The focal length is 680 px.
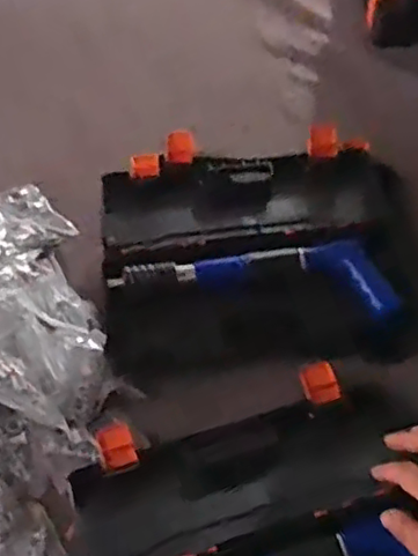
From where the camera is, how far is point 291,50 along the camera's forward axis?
1.080 metres

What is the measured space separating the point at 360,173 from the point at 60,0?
26.20 inches

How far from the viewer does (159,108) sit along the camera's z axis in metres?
1.094

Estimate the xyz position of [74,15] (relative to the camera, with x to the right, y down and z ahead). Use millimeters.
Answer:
(-228, -441, 1204)

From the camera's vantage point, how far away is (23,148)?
3.440 ft

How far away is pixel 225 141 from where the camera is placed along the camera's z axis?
1.036 meters

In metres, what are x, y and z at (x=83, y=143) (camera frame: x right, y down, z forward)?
(-0.191, -0.202, 1.064)

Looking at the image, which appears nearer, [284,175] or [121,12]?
[284,175]

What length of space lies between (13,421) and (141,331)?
172 mm

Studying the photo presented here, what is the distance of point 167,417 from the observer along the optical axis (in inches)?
29.61

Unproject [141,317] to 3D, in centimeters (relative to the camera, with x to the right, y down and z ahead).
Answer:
(-7.6, 4.5, 77.0)

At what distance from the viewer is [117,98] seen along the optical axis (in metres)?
1.115

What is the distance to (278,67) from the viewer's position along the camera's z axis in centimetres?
107.8

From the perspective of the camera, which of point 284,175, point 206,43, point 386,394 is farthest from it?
point 206,43

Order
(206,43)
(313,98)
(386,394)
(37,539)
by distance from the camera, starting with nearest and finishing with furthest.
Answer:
1. (37,539)
2. (386,394)
3. (313,98)
4. (206,43)

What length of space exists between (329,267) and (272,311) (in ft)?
0.261

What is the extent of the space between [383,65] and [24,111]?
1.773 feet

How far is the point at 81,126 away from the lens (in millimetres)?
1082

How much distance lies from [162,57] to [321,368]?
0.644 meters

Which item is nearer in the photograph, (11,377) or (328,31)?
(11,377)

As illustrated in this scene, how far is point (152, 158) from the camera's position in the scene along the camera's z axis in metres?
0.925

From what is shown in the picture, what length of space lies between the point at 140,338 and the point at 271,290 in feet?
0.516
